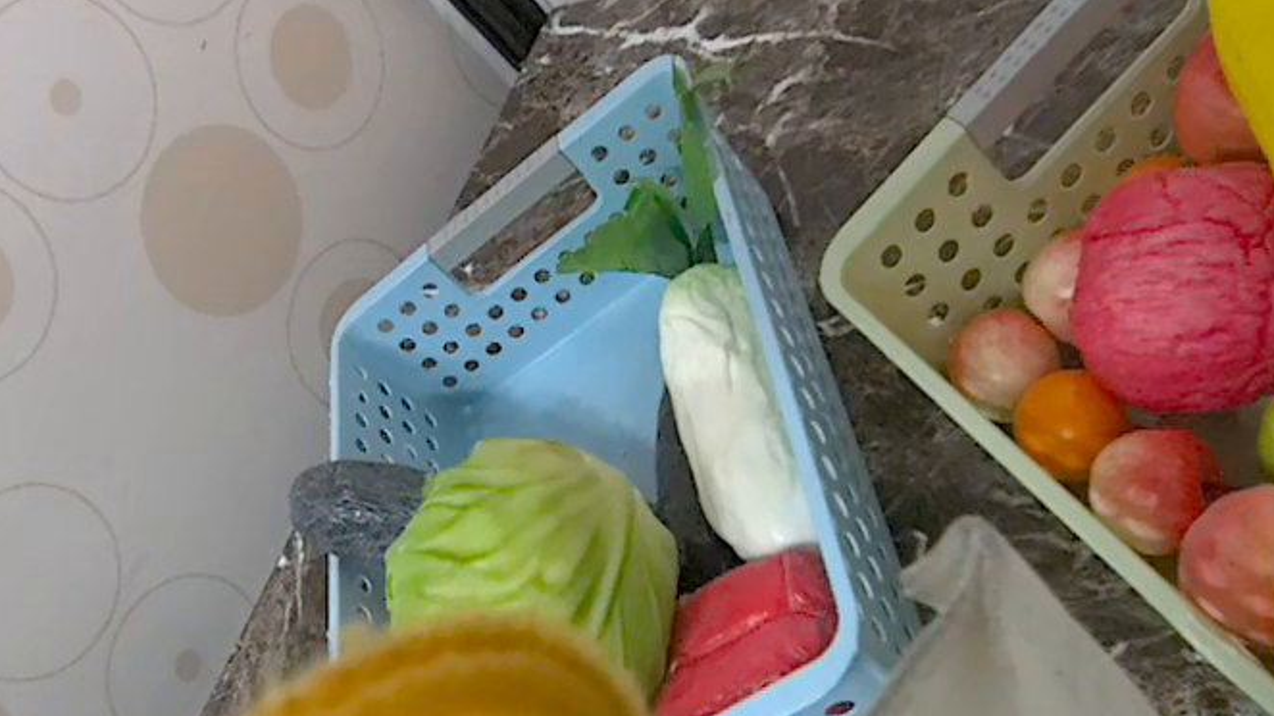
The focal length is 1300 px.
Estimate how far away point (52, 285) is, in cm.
70.6
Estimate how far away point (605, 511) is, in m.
0.401
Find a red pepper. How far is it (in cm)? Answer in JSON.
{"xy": [755, 618], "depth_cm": 40.1}
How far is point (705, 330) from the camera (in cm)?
47.1
